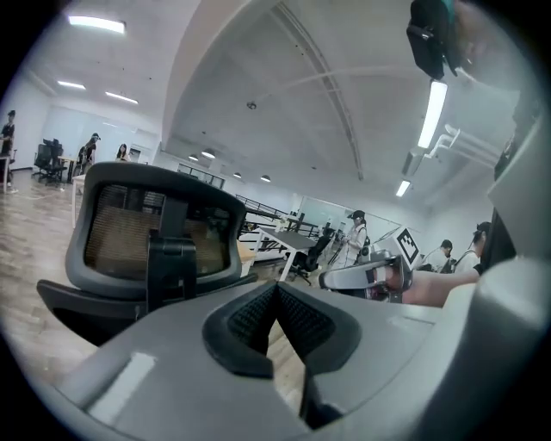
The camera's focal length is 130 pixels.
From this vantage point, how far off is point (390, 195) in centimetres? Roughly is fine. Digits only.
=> 407
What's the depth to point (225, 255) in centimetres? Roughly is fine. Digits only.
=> 28
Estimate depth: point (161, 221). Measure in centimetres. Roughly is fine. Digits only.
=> 15
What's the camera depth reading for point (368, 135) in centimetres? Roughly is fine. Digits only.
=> 235
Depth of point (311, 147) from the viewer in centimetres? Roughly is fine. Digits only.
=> 399
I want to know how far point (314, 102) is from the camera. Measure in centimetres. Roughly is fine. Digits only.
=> 213
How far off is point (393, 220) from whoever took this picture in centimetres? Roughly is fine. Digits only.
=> 385
